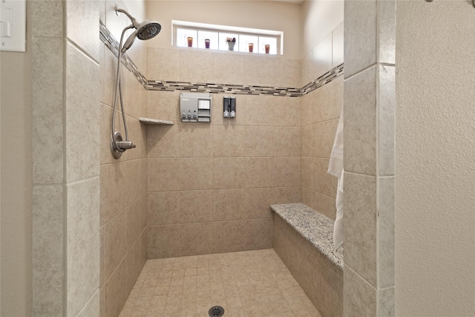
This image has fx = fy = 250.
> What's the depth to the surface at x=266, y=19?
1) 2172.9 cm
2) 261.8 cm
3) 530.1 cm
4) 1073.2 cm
2
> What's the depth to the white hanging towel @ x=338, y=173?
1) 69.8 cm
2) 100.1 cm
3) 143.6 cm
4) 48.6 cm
3
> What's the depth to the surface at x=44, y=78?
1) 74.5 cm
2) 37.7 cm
1
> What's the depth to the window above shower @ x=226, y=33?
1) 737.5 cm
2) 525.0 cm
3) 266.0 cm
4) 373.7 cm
3
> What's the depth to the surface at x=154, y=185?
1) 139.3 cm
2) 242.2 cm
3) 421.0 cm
2
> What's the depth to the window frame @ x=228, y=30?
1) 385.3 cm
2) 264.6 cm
2
